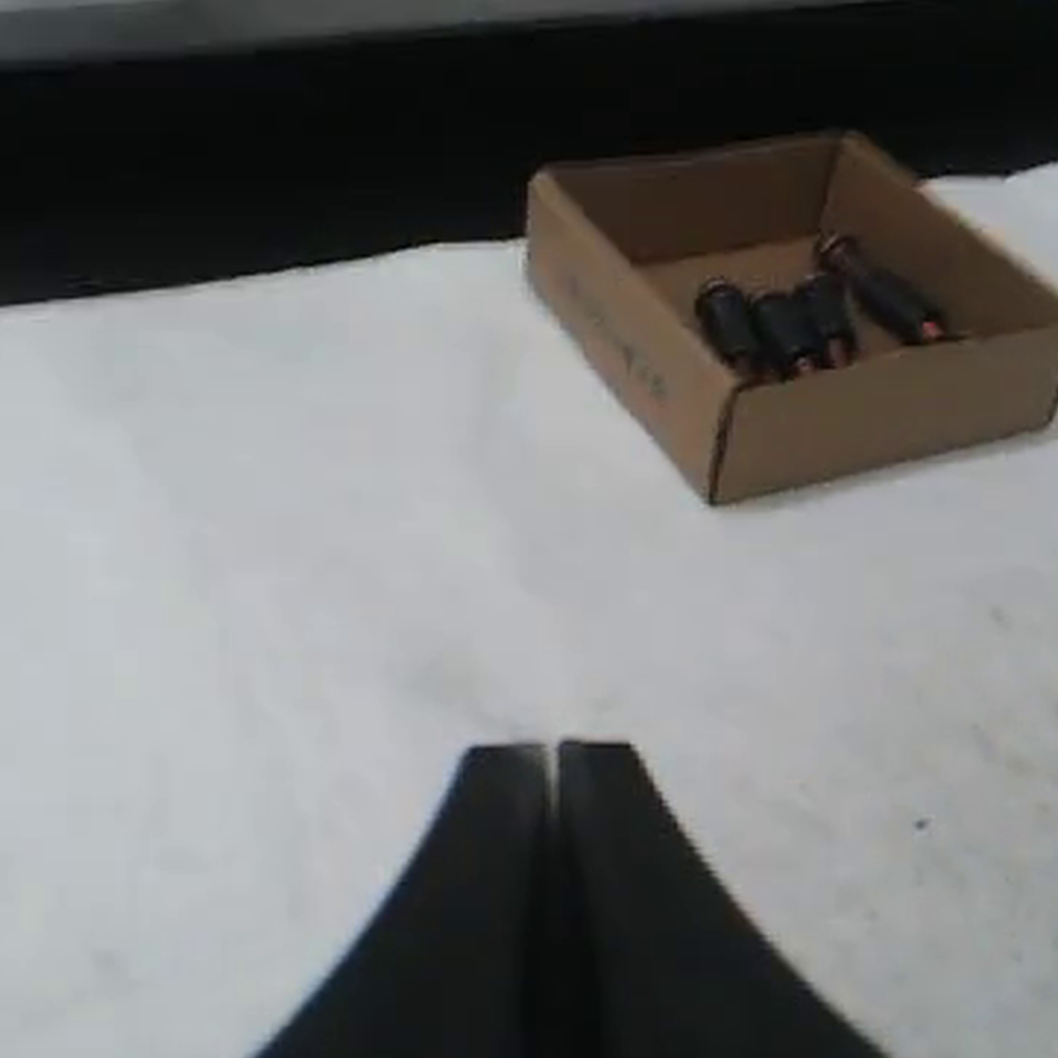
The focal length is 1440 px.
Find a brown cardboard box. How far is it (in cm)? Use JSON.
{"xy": [669, 232], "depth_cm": 57.7}
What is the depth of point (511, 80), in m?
0.644
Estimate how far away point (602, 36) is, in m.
0.647
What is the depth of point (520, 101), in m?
0.651
